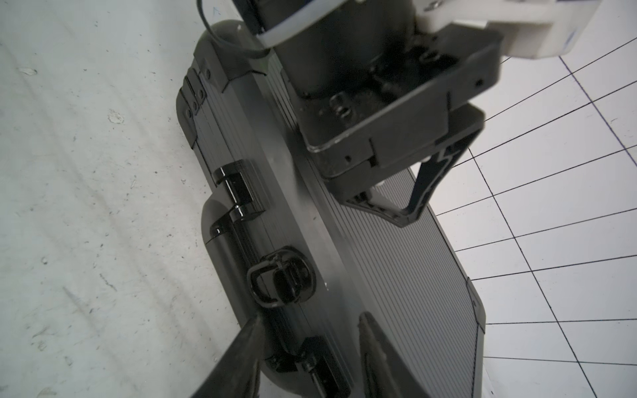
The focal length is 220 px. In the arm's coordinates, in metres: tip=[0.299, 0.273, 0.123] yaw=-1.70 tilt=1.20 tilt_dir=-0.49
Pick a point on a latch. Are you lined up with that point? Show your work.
Latch: at (282, 279)
Spot straight below the gripper: (212, 339)
Gap right in the image ~ 0.004 m
Gap up in the image ~ 0.026 m
Image right, in the arm's axes = (cos(yaw), sin(yaw)) = (cos(-1.70), sin(-1.70)) = (-0.129, -0.992)
Image up, in the arm's axes = (-sin(yaw), cos(yaw)) = (0.992, -0.129)
Move = gap right * image right + gap up * image up = 0.004 * (-0.129, -0.992) + 0.026 * (0.992, -0.129) = (0.025, -0.007) m
New position = tip + move = (0.299, 0.273) + (0.025, -0.007) = (0.324, 0.266) m
Distance to move = sqrt(0.025**2 + (-0.007)**2) = 0.026 m
Lined up (within 0.02 m)? 0.026 >= 0.02, so no
